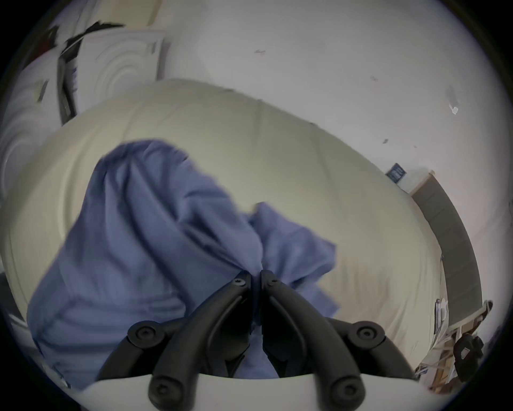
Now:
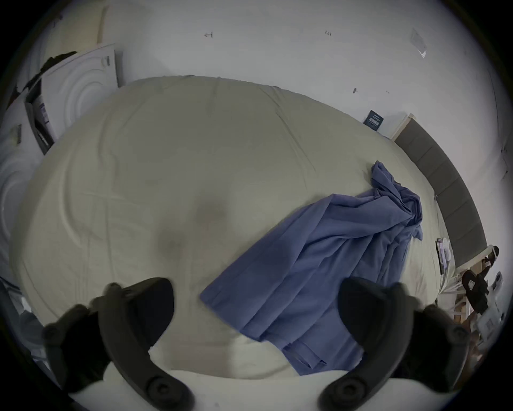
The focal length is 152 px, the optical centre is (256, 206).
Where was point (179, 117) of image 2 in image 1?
[221, 138]
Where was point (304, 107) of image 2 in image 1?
[340, 154]
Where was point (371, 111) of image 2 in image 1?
[396, 164]
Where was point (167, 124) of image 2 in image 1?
[206, 143]
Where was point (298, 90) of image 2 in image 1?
[333, 131]
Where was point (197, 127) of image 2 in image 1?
[240, 158]
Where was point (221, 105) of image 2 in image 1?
[265, 135]
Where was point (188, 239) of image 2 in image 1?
hidden
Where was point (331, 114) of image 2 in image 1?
[362, 164]
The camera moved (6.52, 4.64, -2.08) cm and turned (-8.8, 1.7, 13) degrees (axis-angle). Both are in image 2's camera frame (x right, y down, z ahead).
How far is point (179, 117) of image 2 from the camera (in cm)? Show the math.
In image 1: (221, 138)
Lens distortion: too large to triangulate
Depth by eye ≈ 29.4 cm
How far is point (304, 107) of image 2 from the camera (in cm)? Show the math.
In image 1: (340, 154)
Lens distortion: too large to triangulate
Depth by eye ≈ 53.2 cm
